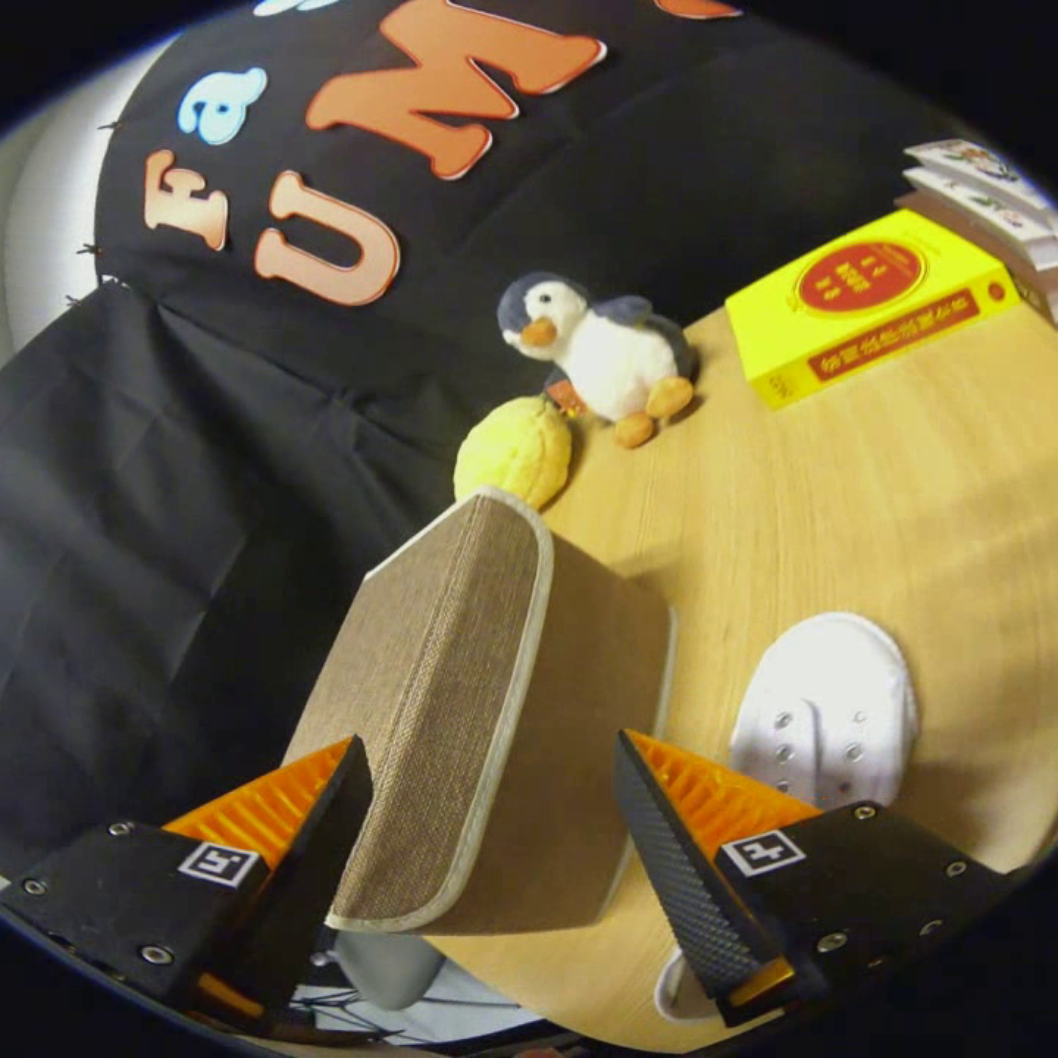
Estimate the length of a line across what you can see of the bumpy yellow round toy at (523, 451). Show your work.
True size ~ 12.6 cm
Opposite edges: (464, 443), (568, 457)
Size in pixels = sqrt((568 - 464)**2 + (457 - 443)**2) = 105 px
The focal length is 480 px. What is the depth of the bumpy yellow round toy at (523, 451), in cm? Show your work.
Depth = focal length * true size / size in pixels = 480 * 12.6 / 105 = 57.6 cm
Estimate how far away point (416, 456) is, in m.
1.140
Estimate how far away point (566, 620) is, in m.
0.250
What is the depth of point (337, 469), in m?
1.124
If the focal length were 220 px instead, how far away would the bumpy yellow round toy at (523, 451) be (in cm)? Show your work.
Depth = focal length * true size / size in pixels = 220 * 12.6 / 105 = 26.4 cm
